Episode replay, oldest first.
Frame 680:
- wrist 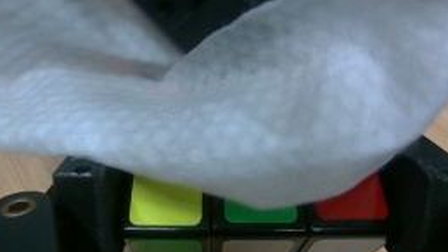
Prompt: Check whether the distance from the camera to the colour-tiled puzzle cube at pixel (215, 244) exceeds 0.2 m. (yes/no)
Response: No.

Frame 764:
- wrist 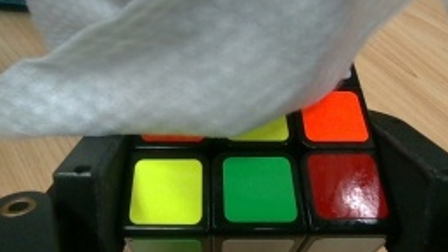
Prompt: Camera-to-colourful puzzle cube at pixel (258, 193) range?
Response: 0.070 m.

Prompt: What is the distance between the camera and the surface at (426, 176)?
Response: 0.063 m.

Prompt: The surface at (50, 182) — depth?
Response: 0.182 m.

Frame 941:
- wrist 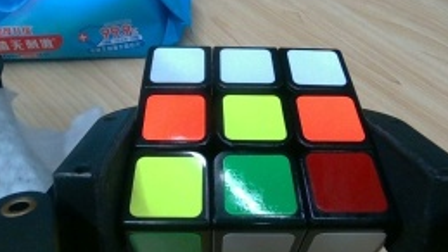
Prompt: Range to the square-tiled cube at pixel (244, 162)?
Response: 0.073 m.

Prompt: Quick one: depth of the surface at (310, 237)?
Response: 0.069 m.

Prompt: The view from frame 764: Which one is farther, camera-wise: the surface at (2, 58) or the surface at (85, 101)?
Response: The surface at (2, 58).

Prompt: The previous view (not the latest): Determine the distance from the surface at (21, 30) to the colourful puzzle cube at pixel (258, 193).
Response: 0.231 m.

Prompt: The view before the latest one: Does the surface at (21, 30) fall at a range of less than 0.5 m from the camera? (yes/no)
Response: Yes.

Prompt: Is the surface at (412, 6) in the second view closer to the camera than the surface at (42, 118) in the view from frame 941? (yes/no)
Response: No.

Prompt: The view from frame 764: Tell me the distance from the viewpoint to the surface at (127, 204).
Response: 0.068 m.

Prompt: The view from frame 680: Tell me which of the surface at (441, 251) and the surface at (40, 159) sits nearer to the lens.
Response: The surface at (441, 251).

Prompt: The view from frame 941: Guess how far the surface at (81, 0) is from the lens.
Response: 0.233 m.

